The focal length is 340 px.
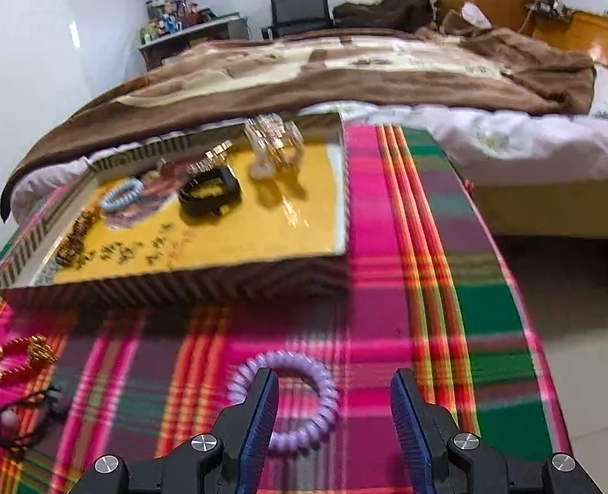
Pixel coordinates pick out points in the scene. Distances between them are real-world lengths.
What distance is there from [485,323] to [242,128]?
312 millimetres

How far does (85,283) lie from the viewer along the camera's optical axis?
0.632 ft

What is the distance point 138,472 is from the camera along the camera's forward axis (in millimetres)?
64

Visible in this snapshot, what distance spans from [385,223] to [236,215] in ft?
0.383

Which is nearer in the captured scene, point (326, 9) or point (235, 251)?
point (235, 251)

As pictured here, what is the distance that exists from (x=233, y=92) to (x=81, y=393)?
776 mm

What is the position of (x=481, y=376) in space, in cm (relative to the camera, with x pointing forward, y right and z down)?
(14.1, 8.8, 6.2)

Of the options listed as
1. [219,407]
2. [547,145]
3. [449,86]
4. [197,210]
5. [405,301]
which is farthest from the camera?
[449,86]

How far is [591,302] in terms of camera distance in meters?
0.675

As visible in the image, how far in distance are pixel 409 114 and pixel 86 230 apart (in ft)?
1.673

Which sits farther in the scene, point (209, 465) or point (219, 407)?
point (219, 407)

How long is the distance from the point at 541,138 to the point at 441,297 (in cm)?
53.5

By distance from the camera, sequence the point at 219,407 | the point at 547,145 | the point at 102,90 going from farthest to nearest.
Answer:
1. the point at 102,90
2. the point at 547,145
3. the point at 219,407

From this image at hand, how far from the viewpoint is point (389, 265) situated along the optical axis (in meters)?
0.207

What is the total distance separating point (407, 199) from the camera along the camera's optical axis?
25.8cm

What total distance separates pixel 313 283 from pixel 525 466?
0.462 ft

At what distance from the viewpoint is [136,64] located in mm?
2004

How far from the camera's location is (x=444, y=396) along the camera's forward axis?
138mm

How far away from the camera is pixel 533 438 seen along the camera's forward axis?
0.110 metres

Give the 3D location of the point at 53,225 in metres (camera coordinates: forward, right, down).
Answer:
(0.305, -0.286, -0.036)

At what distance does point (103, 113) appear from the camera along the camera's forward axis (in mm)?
753

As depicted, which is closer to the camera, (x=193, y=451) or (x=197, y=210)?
(x=193, y=451)

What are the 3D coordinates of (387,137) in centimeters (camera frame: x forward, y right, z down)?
(35.5, 9.1, -12.5)
